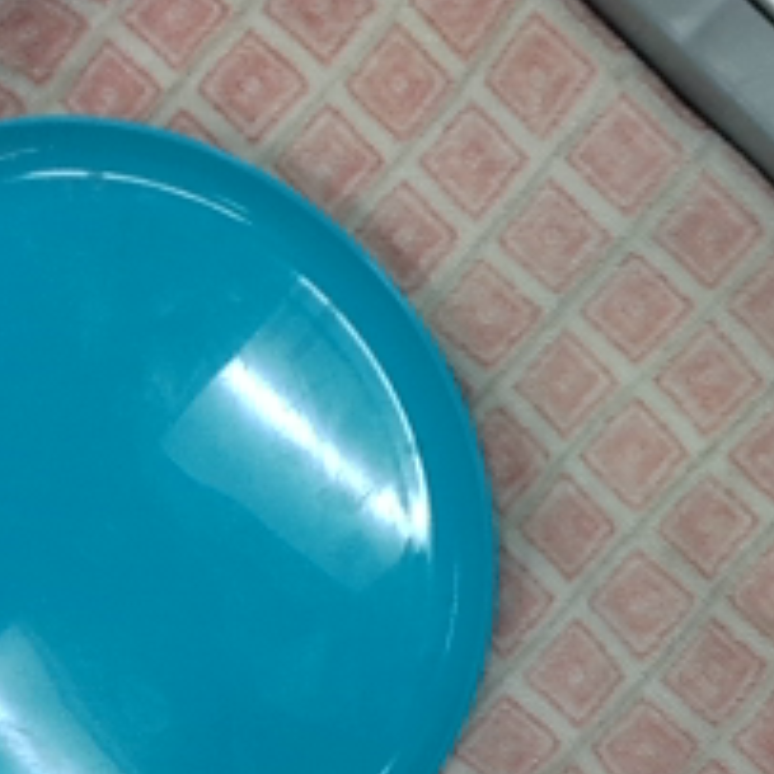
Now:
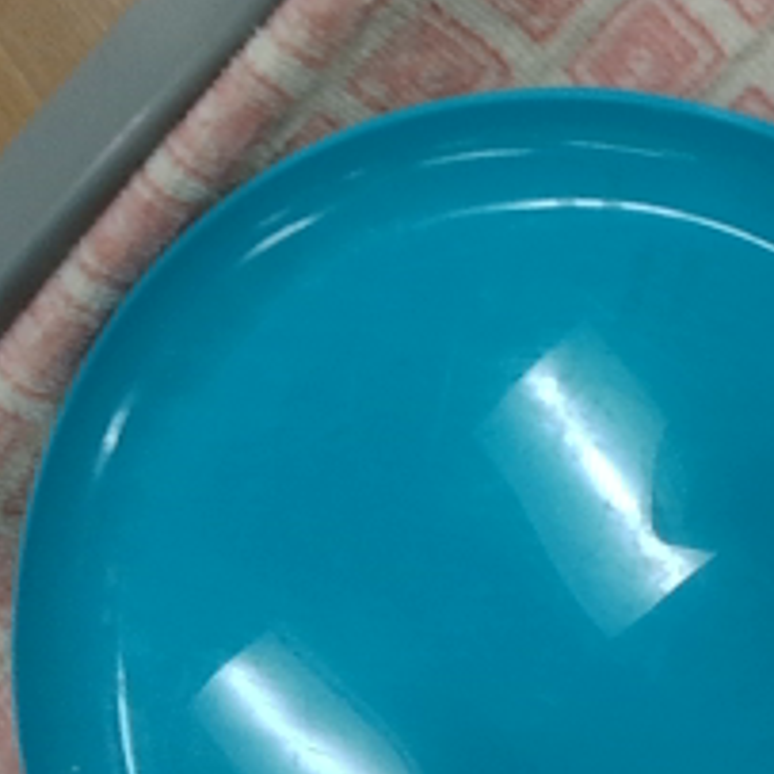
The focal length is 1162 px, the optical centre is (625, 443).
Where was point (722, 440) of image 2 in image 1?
[186, 338]
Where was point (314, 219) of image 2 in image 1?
out of view
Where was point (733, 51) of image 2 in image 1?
[166, 87]
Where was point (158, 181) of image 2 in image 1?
out of view
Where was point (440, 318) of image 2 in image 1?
out of view
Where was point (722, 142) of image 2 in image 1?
[153, 148]
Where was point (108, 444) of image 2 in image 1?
out of view
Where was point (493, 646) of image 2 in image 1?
[53, 493]
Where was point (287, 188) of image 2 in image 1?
out of view
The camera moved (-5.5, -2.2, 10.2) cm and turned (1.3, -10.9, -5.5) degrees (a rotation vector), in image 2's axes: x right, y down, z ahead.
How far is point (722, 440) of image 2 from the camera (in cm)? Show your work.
Same point in image 1: (186, 338)
Lens distortion: small
With the camera's turn undone = (186, 338) rotated by (-1.3, 10.9, 5.5) degrees = (435, 340)
Disparity in x = 435 - 722 = -287 px
Pixels from centre = 435 - 625 = -190 px
Depth = (focal length * move right - pixels from centre * move ahead) / disparity = (1162 * (-5.5) - (-190) * 10.2) / (-287) = (-6391 - (-1938)) / (-287) = -4453 / (-287) = 15.5 cm
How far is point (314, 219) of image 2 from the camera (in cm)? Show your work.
Same point in image 1: out of view, so can't triangulate
Depth by eye: about 17.0 cm
